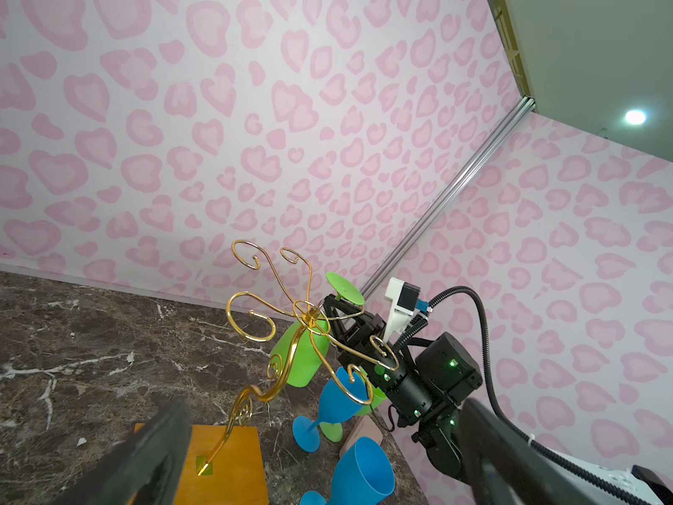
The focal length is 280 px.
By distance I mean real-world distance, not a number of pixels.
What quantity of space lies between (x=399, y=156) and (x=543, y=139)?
0.434 meters

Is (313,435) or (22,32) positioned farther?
(313,435)

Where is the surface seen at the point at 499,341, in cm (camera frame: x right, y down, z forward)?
(44.7, 22.9, 80.5)

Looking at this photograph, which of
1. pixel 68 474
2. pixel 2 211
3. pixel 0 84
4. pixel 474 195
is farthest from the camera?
pixel 474 195

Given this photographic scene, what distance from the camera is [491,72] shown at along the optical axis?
0.799 meters

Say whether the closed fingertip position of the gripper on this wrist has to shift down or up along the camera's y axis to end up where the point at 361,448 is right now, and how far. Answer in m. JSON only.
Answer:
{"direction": "down", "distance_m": 0.266}

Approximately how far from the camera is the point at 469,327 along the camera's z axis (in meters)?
0.862

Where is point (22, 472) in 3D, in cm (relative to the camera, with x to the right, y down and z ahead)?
(-37.4, 24.5, 31.4)

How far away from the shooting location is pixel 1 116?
382 millimetres

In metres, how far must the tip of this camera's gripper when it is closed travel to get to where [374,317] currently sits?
0.370

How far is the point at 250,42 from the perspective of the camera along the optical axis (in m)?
0.489

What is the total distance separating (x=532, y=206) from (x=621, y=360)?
39.3 cm

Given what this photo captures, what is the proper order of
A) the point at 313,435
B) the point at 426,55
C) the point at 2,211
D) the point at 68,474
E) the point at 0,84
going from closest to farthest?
1. the point at 68,474
2. the point at 0,84
3. the point at 2,211
4. the point at 313,435
5. the point at 426,55

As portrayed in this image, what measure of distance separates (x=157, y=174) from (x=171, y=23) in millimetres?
235

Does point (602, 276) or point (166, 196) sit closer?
point (166, 196)

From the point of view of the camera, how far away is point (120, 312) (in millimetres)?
544

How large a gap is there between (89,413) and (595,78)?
2.192 m

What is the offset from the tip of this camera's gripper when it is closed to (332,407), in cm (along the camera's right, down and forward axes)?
(-0.5, 24.6, 48.4)

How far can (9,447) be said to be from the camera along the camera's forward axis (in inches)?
12.58

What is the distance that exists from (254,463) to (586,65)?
79.30 inches

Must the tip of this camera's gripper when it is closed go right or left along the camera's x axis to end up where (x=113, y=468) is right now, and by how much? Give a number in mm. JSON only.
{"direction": "left", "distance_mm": 45}

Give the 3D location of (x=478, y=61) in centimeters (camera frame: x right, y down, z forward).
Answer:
(36.8, -46.5, 75.8)

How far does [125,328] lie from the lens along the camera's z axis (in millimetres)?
527

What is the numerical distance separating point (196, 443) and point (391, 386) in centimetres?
32.7

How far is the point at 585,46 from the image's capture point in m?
1.335

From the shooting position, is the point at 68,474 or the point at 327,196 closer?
the point at 68,474

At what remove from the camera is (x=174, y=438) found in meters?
0.082
